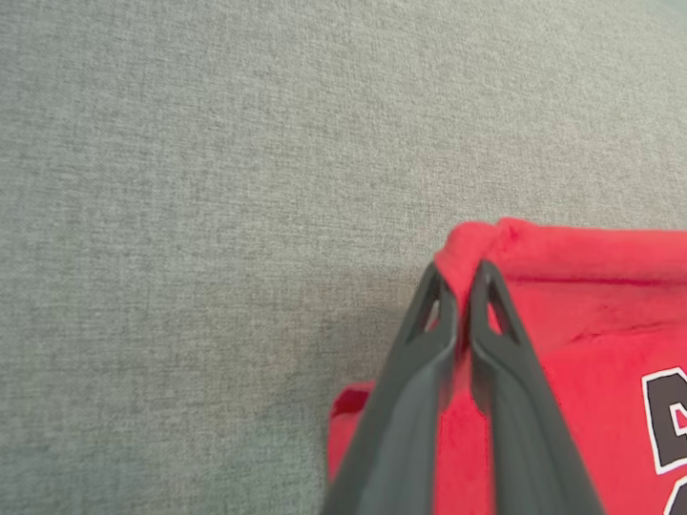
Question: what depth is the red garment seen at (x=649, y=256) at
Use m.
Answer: 0.161 m

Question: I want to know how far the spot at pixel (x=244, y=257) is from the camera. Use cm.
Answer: 15.6 cm

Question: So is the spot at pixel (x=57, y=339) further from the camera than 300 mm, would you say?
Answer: No

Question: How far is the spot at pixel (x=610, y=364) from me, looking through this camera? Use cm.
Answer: 18.4 cm

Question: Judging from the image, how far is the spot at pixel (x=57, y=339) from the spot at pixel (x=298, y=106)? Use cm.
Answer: 10.4 cm

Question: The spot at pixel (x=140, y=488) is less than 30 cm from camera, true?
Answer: Yes

